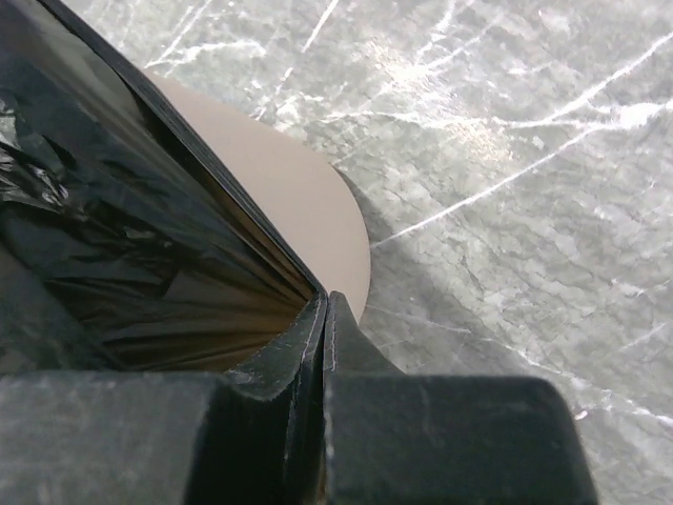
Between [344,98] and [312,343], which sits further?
[344,98]

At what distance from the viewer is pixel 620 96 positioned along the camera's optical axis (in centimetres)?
24.6

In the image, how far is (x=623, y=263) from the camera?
24.7cm

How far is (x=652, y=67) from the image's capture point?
9.40 inches

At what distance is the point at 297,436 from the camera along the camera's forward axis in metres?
0.06

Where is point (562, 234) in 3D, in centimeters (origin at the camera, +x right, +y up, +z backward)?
(13.9, 1.0, -26.2)

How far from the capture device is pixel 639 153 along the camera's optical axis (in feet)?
0.80

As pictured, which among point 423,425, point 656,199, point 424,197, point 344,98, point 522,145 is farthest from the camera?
point 344,98

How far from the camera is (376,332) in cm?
32.2

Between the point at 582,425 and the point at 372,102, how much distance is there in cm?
26.7

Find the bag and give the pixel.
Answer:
(117, 233)

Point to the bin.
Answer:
(285, 189)

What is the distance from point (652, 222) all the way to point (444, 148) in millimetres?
135

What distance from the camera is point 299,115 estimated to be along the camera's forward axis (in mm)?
352

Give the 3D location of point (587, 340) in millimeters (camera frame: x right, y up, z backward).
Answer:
(152, -56, -257)

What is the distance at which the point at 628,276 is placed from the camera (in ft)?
0.81

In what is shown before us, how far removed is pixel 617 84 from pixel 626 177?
0.06m

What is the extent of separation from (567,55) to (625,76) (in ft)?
0.12
